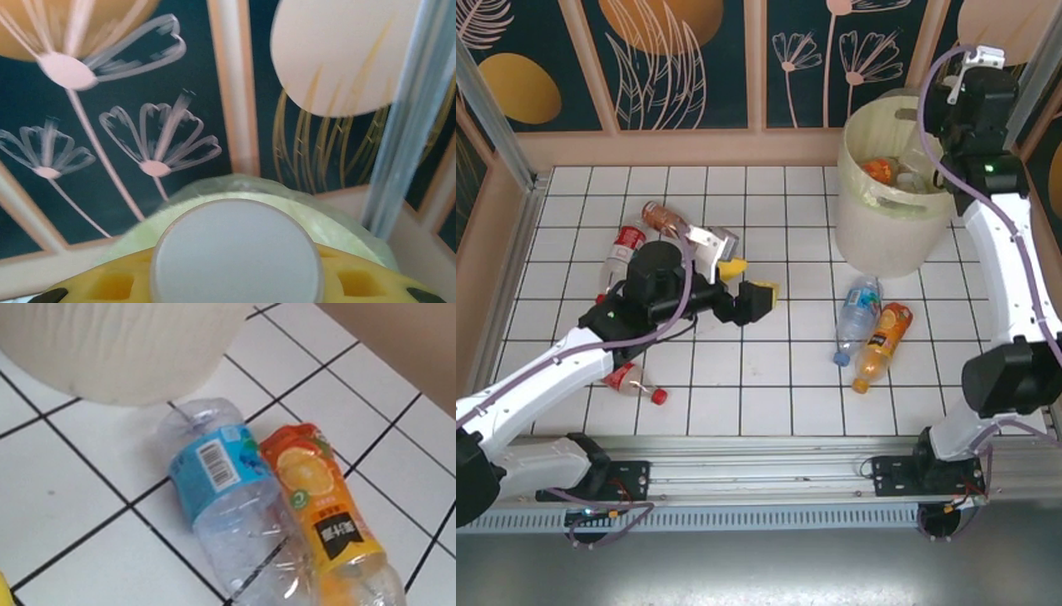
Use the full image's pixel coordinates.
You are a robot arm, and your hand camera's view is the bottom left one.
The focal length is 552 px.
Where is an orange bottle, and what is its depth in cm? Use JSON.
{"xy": [339, 553], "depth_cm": 38.4}
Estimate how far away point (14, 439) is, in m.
0.401
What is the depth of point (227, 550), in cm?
37.4
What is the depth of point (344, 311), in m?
0.767
